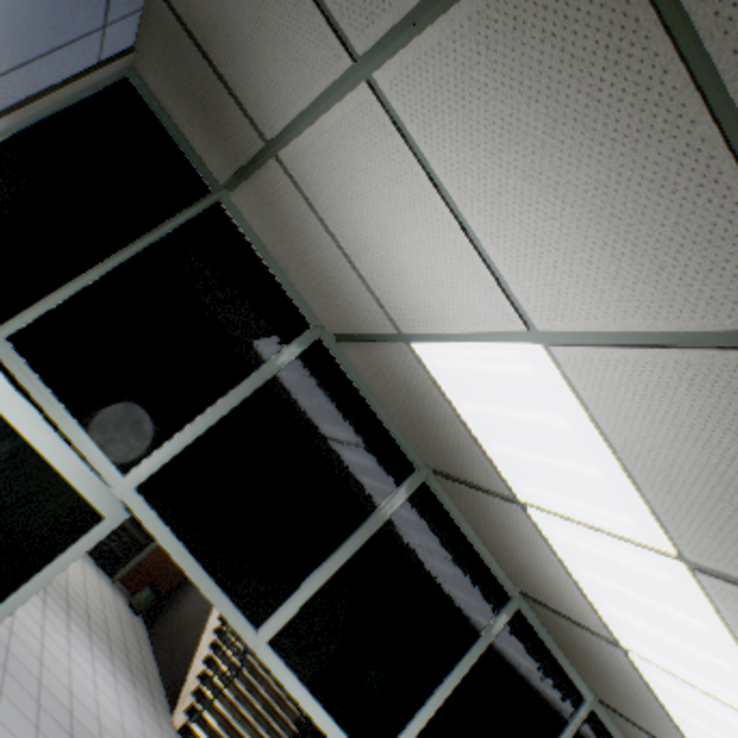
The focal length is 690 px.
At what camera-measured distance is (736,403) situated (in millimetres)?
1649

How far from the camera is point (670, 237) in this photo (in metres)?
1.44

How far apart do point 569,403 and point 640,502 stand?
446mm

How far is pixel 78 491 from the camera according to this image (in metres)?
3.45

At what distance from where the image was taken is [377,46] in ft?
5.91

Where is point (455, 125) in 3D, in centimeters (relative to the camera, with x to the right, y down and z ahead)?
(23, -66, 176)

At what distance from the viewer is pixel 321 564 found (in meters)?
4.04

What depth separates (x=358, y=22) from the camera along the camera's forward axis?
1772 mm

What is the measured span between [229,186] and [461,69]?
227 cm

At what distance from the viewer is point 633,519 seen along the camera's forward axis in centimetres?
255

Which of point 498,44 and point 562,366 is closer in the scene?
point 498,44

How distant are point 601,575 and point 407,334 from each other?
4.58ft

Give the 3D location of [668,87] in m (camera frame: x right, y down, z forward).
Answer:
(0.56, -0.53, 1.17)

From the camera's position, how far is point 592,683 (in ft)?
15.1

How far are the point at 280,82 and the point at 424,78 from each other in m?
0.83

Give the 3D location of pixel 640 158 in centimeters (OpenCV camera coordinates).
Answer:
(57, -44, 134)

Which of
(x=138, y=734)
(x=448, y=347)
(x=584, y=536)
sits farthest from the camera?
(x=138, y=734)

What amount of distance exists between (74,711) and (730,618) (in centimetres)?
799

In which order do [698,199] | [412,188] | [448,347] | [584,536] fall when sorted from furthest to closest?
[584,536], [448,347], [412,188], [698,199]

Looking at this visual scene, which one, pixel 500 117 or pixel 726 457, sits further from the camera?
pixel 726 457

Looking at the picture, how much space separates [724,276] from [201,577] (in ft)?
10.2

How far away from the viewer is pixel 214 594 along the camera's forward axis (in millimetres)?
3805

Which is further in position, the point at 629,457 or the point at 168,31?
the point at 168,31
